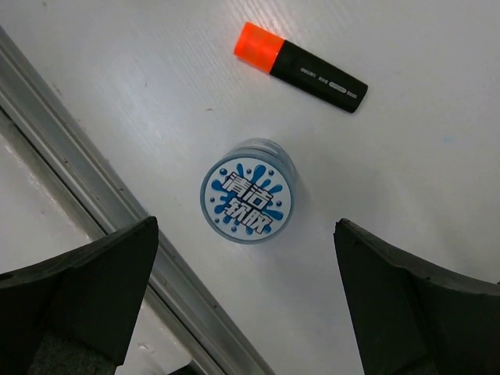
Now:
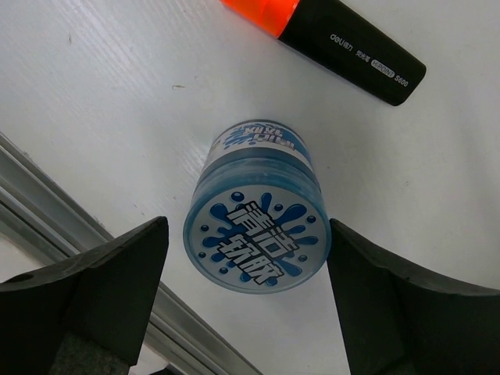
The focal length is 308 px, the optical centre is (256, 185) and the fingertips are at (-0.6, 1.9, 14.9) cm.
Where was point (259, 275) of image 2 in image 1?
[257, 226]
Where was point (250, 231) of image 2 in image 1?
[239, 193]
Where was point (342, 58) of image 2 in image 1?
[311, 83]
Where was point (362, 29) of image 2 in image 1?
[321, 64]
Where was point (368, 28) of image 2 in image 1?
[324, 63]
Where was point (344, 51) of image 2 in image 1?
[311, 78]
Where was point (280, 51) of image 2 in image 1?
[272, 82]
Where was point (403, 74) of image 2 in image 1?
[352, 90]
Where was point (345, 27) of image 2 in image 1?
[309, 63]
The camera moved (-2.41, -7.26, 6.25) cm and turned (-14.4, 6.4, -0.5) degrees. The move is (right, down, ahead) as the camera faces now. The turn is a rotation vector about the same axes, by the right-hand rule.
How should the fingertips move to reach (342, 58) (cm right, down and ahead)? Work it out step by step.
Same point in image 1: (311, 83)
Lens distortion: small
Corrected for the turn = (311, 83) rotated by (14.4, -6.4, 0.5) degrees = (282, -10)
Disparity in y = -10 − 58 = -68 px
Pixels from centre = -10 − 185 = -195 px
Depth = (focal length × move down − pixels from centre × move ahead) ÷ disparity = (308 × (-7.26) − (-195) × 6.25) ÷ (-68) = (-2236.08 − (-1218.75)) ÷ (-68) = -1017.33 ÷ (-68) = 15.0 cm
Right of the camera = (x − centre x) × depth ÷ focal length = (342 − 256) × 15.0 ÷ 308 = 4.2 cm
Down from the camera = (y − centre y) × depth ÷ focal length = (58 − 185) × 15.0 ÷ 308 = -6.2 cm
From the fingertips = (right, down, depth) − fingertips = (4.2, -6.2, 15.0) − (-0.6, 1.9, 14.9) = (4.8, -8.1, 0.1) cm
Between the fingers? no
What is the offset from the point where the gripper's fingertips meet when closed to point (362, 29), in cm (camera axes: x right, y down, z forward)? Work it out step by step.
Same point in image 1: (321, 64)
Lens distortion: small
Corrected for the turn = (321, 64) rotated by (14.4, -6.4, 0.5) degrees = (294, -33)
Disparity in x = 294 − 362 = -68 px
Pixels from centre = 294 − 256 = 38 px
Depth = (focal length × move right − pixels from centre × move ahead) ÷ disparity = (308 × (-2.41) − 38 × 6.25) ÷ (-68) = (-742.28 − 237.5) ÷ (-68) = -979.78 ÷ (-68) = 14.4 cm
Right of the camera = (x − centre x) × depth ÷ focal length = (362 − 256) × 14.4 ÷ 308 = 5.0 cm
Down from the camera = (y − centre y) × depth ÷ focal length = (29 − 185) × 14.4 ÷ 308 = -7.3 cm
From the fingertips = (right, down, depth) − fingertips = (5.0, -7.3, 14.4) − (-0.6, 1.9, 14.9) = (5.6, -9.2, -0.5) cm
Between the fingers? no
